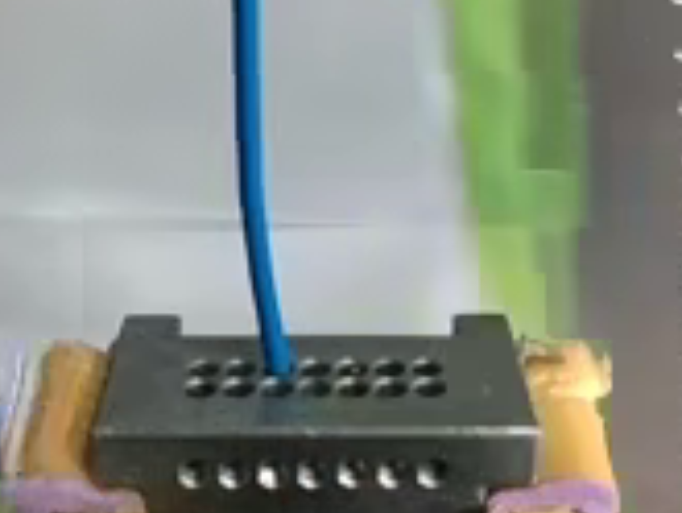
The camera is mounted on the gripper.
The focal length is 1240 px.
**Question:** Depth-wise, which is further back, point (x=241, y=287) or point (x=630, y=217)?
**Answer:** Point (x=241, y=287).

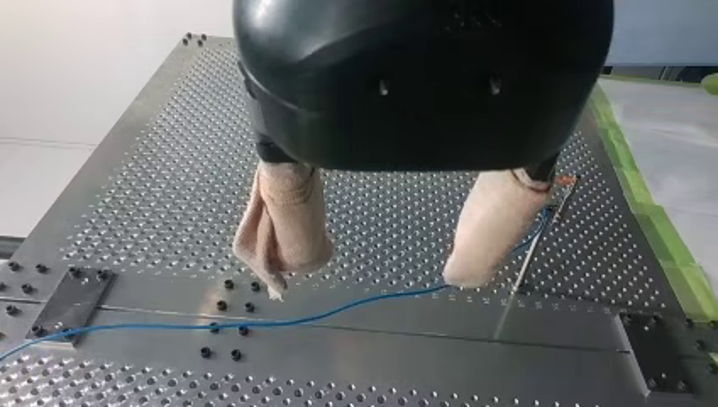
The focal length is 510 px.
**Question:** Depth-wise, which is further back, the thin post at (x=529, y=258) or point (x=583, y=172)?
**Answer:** Point (x=583, y=172).

